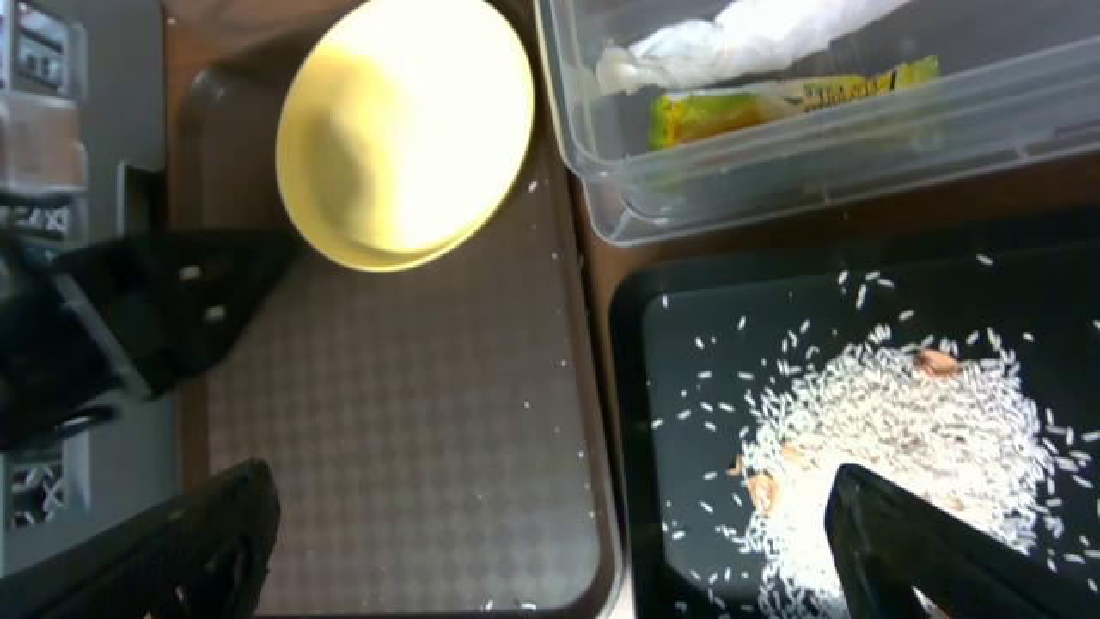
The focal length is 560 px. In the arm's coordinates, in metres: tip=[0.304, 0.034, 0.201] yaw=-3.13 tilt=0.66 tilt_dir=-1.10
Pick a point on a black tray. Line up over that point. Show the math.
Black tray: pixel (1033, 294)
Going straight down, the gripper lands at: (676, 432)
Error right in the image ~ 0.157 m
Error up in the image ~ 0.063 m
Image right, in the arm's axes = (cos(yaw), sin(yaw)) = (cos(-3.13), sin(-3.13)) = (-1.000, -0.012)
Image up, in the arm's axes = (-sin(yaw), cos(yaw)) = (0.012, -1.000)
Move = error right * image right + error up * image up = 0.157 * (-1.000, -0.012) + 0.063 * (0.012, -1.000) = (-0.156, -0.065) m
Target = tip + move = (0.304, 0.034) + (-0.156, -0.065) = (0.148, -0.031) m
Length of the move = sqrt((-0.156)**2 + (-0.065)**2) = 0.169 m
Lined up before moving (within 0.02 m)? 0.169 >= 0.02, so no
